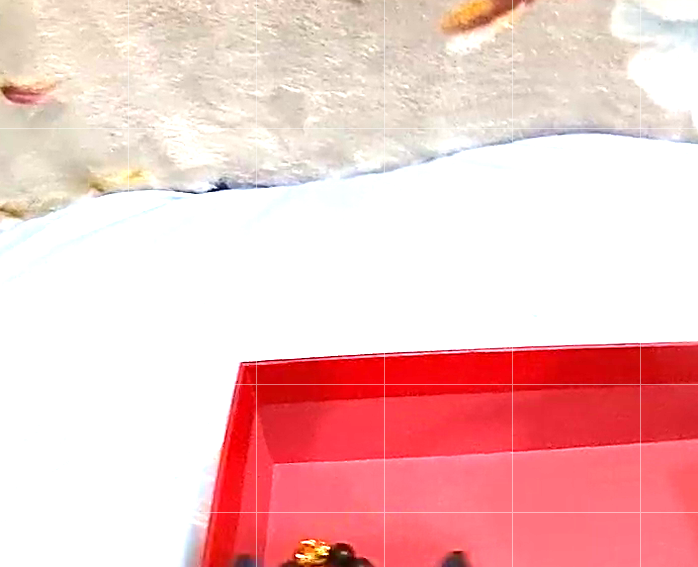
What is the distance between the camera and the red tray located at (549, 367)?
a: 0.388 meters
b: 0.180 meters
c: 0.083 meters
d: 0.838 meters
b: 0.180 meters
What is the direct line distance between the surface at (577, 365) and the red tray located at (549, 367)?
0.009 meters
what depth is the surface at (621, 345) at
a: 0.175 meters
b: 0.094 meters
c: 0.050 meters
a: 0.175 meters
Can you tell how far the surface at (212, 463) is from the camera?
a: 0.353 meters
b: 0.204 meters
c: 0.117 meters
b: 0.204 meters
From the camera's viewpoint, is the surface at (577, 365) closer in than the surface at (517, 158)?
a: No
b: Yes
b: Yes
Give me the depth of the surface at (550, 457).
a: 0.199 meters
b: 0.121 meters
a: 0.199 meters
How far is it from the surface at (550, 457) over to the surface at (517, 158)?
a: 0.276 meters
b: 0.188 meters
b: 0.188 meters
